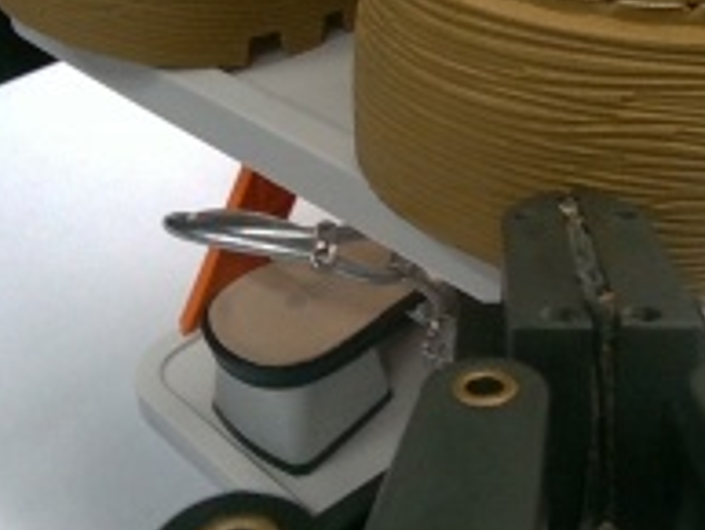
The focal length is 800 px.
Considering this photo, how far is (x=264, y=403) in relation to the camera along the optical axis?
0.28 meters

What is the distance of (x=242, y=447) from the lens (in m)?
0.30

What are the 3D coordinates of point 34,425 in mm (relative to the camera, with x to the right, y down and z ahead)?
(-117, 60, 330)

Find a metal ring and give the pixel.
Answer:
(257,232)

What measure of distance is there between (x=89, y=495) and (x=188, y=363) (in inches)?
2.27

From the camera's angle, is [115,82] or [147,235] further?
[147,235]

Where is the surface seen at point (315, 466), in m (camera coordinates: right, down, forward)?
(-0.011, 0.071, 0.294)

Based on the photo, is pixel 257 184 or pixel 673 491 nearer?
pixel 673 491

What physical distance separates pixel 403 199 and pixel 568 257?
0.04 m

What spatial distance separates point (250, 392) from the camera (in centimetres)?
27.9

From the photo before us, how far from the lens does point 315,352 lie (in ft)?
0.87

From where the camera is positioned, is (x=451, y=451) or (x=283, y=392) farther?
(x=283, y=392)

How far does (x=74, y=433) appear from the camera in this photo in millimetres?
325

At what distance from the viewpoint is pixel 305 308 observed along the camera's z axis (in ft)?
0.93

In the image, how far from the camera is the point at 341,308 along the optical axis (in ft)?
0.93

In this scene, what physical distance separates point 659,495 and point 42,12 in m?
0.16

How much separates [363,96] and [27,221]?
34.1 cm

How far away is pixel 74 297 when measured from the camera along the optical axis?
380 millimetres
